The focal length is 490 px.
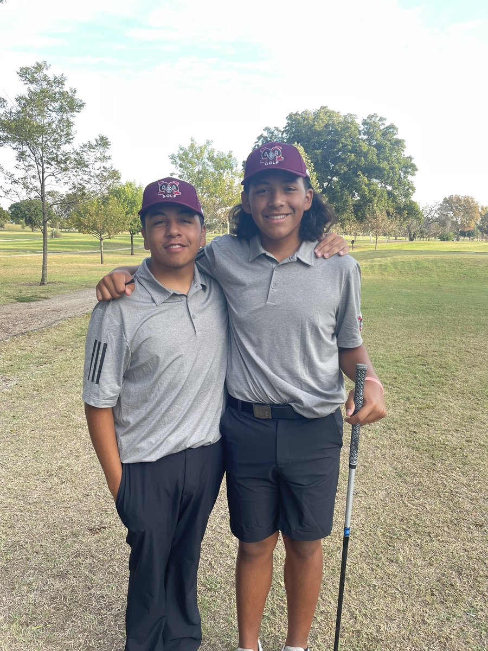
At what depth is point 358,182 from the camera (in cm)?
3622

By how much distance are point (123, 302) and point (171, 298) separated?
0.21 m

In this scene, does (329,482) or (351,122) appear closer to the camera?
(329,482)

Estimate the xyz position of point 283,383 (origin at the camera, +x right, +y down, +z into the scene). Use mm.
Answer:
(179, 260, 2203)

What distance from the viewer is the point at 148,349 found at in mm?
2078

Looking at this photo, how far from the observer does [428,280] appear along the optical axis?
902 inches

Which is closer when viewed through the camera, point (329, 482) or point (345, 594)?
point (329, 482)

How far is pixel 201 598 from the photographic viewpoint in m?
2.94

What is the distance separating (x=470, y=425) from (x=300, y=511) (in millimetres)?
4101

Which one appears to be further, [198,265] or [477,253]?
[477,253]

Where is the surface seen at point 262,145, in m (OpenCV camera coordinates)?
(0.09, -0.87, 2.37)

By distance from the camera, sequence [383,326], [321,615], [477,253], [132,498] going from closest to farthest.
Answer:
[132,498] → [321,615] → [383,326] → [477,253]

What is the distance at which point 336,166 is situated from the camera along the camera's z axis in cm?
3697

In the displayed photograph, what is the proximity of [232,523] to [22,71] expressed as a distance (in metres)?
19.7

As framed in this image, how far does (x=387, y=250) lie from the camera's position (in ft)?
140

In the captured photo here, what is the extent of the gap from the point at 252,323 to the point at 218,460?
69 cm

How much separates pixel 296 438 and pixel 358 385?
0.38m

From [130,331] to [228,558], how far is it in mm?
2054

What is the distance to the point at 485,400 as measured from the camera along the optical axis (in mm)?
6438

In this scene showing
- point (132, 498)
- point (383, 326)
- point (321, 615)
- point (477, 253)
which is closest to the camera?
point (132, 498)

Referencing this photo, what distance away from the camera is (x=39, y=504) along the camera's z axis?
3.95 metres

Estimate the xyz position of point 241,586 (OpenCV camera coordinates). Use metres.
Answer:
(-0.01, 1.29, 2.41)

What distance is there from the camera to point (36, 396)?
6488mm
